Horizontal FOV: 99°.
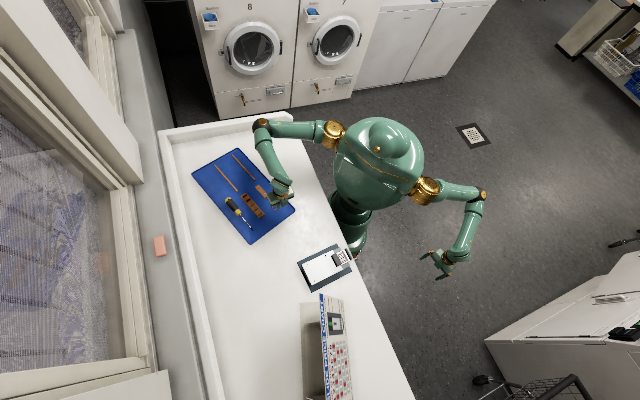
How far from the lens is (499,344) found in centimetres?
191.3

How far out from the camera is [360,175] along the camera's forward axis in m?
1.247

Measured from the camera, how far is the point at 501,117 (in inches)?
129.87

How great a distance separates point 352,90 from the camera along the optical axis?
290.1 cm

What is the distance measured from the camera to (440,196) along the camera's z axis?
3.853ft

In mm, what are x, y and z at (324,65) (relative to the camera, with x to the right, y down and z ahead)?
(41, -1213, 2473)

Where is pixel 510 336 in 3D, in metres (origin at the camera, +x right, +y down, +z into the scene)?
(1.309, 0.938, 1.883)

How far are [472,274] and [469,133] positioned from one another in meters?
1.743

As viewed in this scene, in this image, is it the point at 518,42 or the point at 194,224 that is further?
the point at 518,42

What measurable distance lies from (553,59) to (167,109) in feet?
17.343

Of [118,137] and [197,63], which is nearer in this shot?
[118,137]

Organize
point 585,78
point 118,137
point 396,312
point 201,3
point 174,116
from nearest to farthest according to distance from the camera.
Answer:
point 118,137
point 201,3
point 396,312
point 174,116
point 585,78

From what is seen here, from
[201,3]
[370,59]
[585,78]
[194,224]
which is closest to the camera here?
[194,224]

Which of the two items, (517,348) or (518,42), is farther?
(518,42)

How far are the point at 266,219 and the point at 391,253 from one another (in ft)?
4.338

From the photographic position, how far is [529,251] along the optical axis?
2.501m

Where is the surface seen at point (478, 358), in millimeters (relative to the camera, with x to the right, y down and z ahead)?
(1161, 1161, 2008)

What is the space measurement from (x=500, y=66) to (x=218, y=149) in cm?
414.5

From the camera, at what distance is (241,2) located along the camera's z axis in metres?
1.775

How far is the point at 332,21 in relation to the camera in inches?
82.32

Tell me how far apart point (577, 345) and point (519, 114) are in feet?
9.483

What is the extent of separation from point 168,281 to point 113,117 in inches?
23.09

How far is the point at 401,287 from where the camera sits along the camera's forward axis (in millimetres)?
2154
